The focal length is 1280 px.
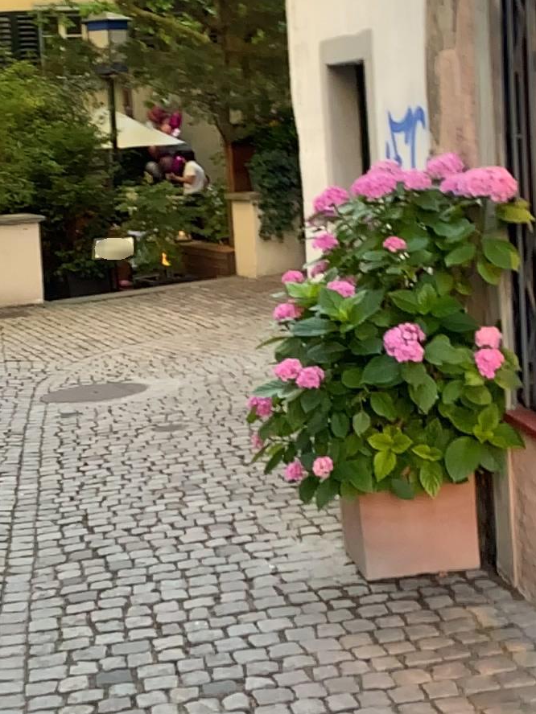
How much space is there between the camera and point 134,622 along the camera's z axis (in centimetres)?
392

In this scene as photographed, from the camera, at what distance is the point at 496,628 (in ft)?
11.9

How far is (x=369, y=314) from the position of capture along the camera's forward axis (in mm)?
3857

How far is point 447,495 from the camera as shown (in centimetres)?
403

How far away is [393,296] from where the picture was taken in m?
3.87

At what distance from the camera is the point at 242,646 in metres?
3.66

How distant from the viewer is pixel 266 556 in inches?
175
